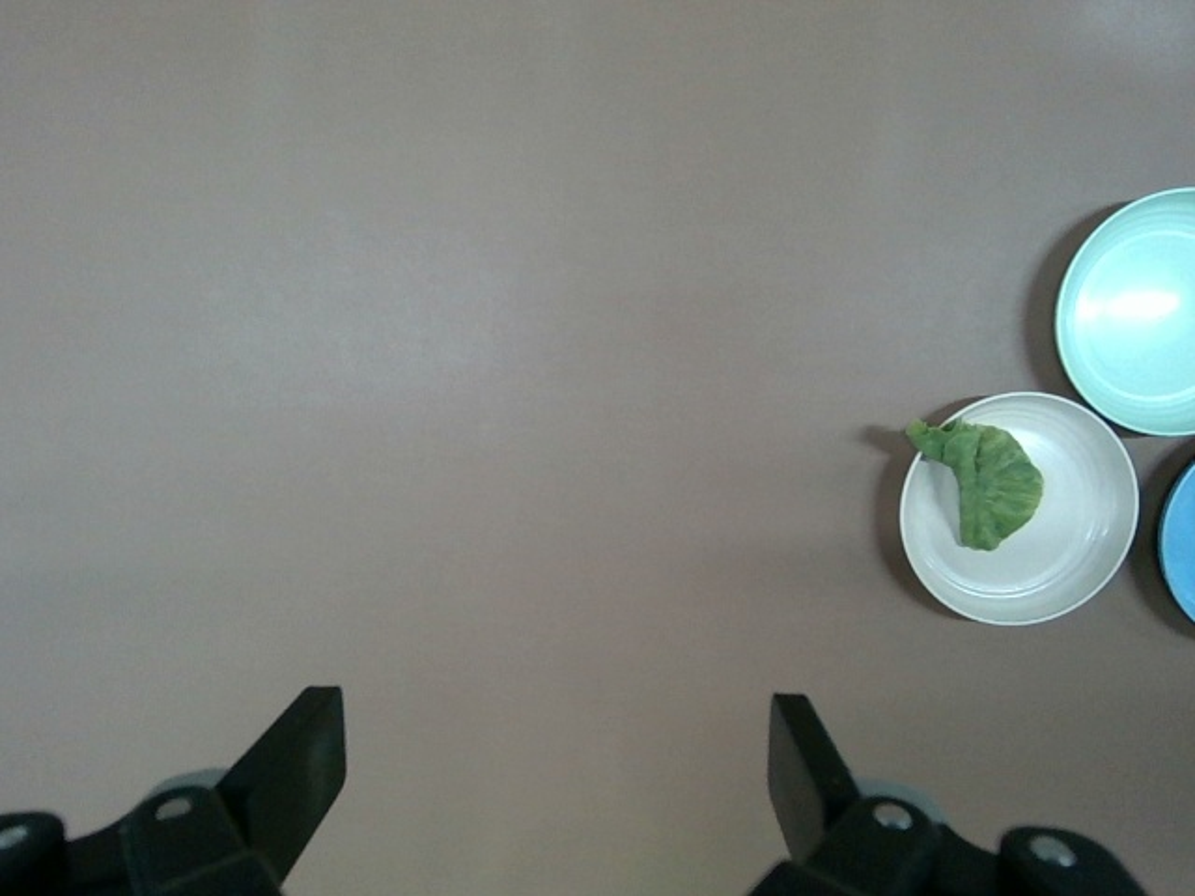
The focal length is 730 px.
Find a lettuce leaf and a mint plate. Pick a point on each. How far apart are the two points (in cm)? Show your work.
Lettuce leaf: pixel (981, 480), depth: about 60.6 cm
Mint plate: pixel (1138, 308), depth: about 59.7 cm
Offset across the image: about 19.1 cm
Depth offset = 60.6 - 59.7 = 0.9 cm
Straight-line distance = sqrt(offset across the image^2 + depth offset^2) = sqrt(19.1^2 + 0.9^2) = 19.1 cm
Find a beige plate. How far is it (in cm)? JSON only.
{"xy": [1072, 551], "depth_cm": 61.8}
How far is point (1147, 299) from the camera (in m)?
0.596
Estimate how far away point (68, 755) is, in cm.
67.0
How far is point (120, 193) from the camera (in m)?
0.616
